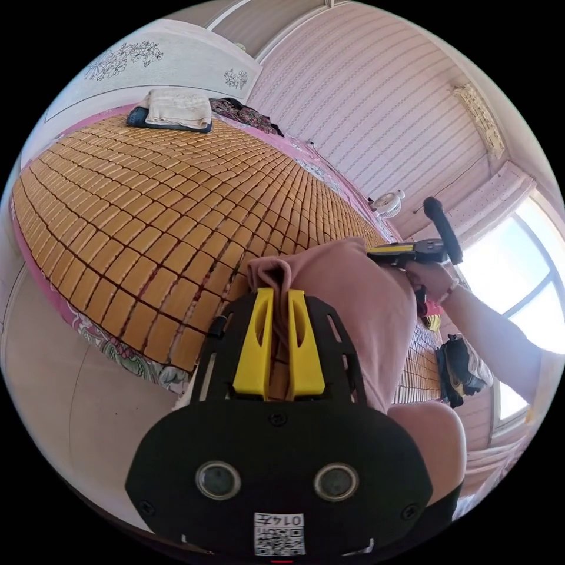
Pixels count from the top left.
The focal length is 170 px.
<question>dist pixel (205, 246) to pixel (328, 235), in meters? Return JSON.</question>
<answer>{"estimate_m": 0.321}</answer>
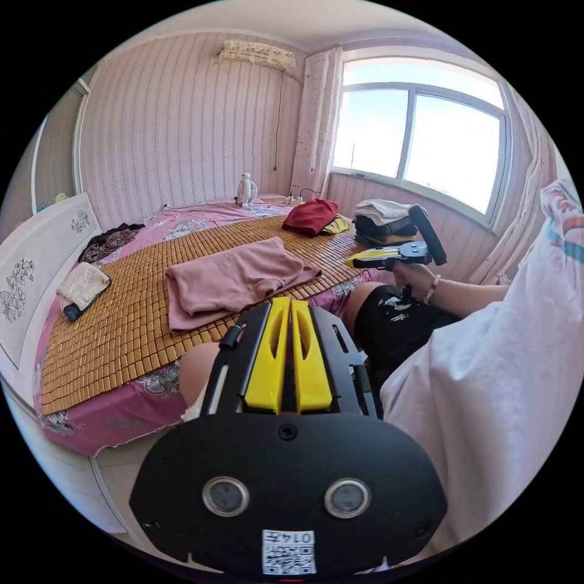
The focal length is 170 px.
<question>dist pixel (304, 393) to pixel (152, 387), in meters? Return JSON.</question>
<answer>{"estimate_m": 0.465}</answer>
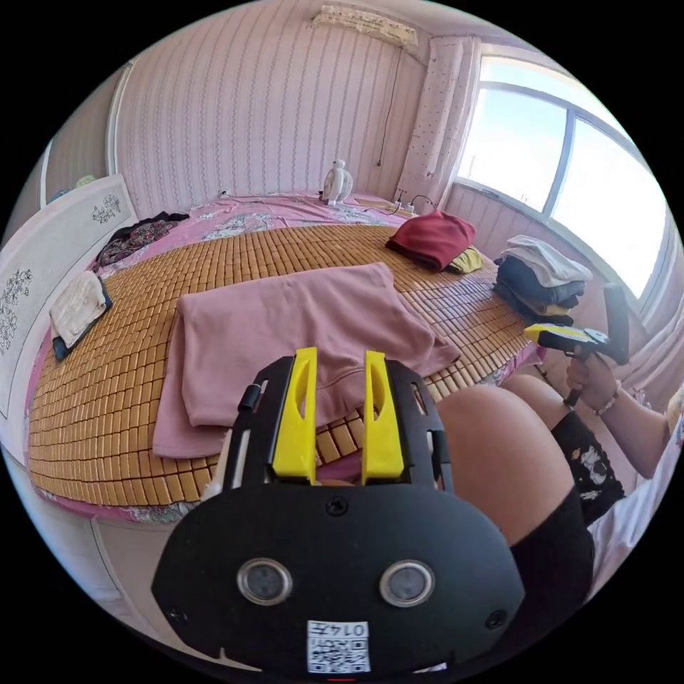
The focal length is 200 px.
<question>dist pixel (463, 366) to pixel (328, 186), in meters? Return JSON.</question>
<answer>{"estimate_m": 1.339}</answer>
